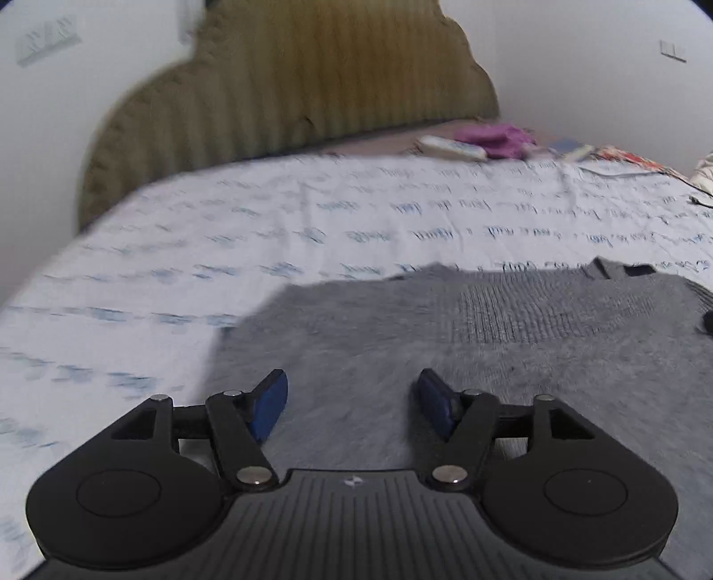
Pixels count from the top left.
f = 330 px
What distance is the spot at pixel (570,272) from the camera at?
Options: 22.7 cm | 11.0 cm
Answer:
22.7 cm
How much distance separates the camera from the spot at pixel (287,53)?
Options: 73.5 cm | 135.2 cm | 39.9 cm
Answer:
73.5 cm
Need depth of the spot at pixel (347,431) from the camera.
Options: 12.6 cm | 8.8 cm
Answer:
12.6 cm
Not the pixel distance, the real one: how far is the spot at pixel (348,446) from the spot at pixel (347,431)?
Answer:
0.7 cm.
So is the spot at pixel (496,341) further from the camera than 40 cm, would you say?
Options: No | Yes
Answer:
No
